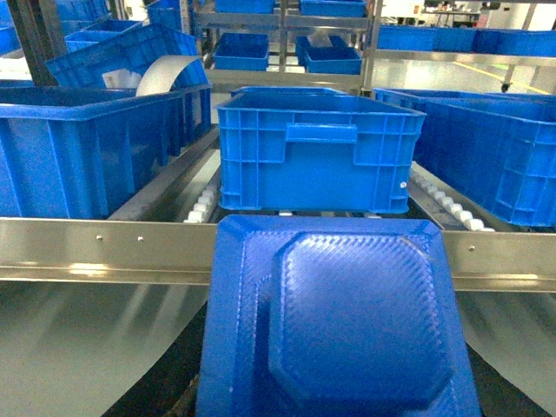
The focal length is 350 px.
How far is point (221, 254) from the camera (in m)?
0.068
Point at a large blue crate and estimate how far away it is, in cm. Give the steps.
Pixel: (331, 152)
Edges: (221, 150), (412, 154)
Size in the image = sqrt((412 - 221)**2 + (154 - 150)**2) = 191 px
Actual size ~ 29.2 cm
Depth = focal length * actual size / size in the image = 350 * 29.2 / 191 = 53.5 cm
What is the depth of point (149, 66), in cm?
88.8
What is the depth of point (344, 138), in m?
0.506
